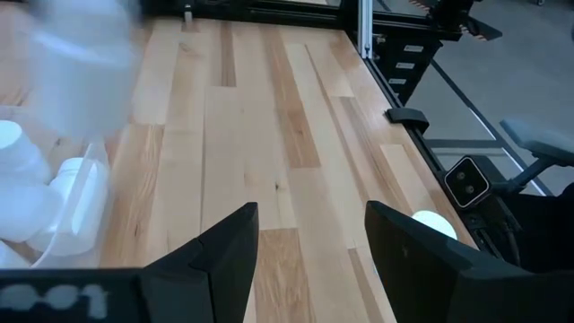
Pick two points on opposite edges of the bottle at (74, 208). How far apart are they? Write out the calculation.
Physical size ≈ 7.6 cm
Edge pixels: (56, 255), (93, 160)
Size in pixels = √((93 - 56)² + (255 - 160)²) = 102 px
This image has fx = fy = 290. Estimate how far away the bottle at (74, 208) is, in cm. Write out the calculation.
Depth = focal length × physical size / size in pixels = 290 × 7.6 / 102 = 21.6 cm
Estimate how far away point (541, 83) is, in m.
2.591
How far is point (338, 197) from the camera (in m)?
0.310
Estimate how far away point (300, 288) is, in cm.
24.1
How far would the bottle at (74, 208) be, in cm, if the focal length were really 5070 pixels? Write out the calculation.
Depth = focal length × physical size / size in pixels = 5070 × 7.6 / 102 = 377.8 cm
